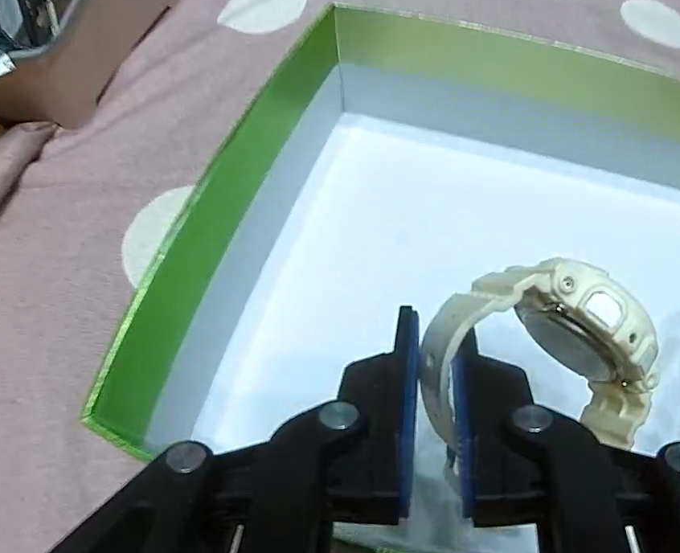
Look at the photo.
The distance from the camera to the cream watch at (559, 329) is 0.113 m.
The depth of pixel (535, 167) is 0.238 m.
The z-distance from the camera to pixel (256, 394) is 0.198 m.
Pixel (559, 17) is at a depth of 0.306 m.
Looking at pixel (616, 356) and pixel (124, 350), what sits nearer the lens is pixel (616, 356).
